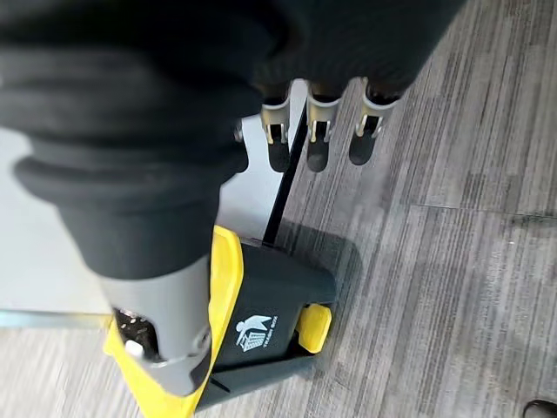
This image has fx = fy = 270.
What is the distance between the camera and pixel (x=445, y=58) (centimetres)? It's 69cm away.
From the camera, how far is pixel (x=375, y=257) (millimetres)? The depth is 660mm.
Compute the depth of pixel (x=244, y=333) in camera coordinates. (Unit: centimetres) About 49cm.
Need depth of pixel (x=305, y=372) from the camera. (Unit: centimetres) Roughly 68cm.
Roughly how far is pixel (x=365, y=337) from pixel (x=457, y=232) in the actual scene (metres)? It's about 0.30m.
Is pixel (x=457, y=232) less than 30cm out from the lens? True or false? false
